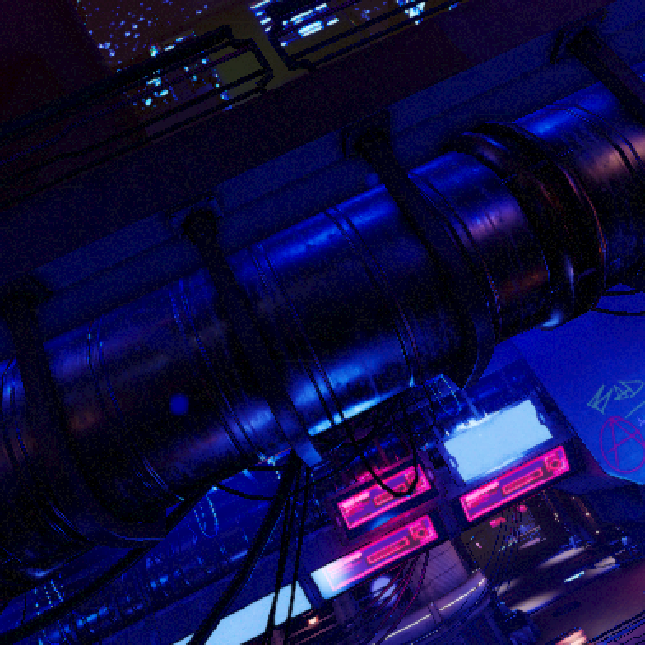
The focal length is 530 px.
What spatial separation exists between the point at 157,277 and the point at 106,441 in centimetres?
162

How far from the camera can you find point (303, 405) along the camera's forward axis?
4.01m

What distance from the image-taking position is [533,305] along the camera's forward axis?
4244 mm

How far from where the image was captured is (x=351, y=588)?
1815 cm

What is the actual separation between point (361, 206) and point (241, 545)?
1647 cm

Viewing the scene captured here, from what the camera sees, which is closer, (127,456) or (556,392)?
(127,456)

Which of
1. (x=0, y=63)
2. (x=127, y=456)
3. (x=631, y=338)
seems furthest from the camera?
(x=0, y=63)

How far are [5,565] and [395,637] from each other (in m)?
35.2

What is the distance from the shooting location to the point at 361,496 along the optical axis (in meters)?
17.7

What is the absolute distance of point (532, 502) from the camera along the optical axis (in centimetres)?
7093

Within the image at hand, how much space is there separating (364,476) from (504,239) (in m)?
15.6

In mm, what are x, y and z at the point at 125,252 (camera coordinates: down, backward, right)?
(-573, -4120, -1594)

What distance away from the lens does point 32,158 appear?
2265 inches

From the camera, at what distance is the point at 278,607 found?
17.8 m

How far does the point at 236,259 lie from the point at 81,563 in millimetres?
16659

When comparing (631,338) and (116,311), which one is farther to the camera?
(631,338)

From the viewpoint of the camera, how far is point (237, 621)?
57.6 feet

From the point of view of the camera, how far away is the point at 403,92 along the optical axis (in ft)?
13.3

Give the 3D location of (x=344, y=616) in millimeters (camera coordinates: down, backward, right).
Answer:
(18412, -35346, 1253)

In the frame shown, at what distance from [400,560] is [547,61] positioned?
56.0 ft

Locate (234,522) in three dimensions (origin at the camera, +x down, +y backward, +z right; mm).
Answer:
(6690, -18367, -3049)

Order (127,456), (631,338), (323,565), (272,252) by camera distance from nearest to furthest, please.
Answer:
(127,456) → (272,252) → (323,565) → (631,338)

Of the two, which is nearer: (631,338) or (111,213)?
(111,213)
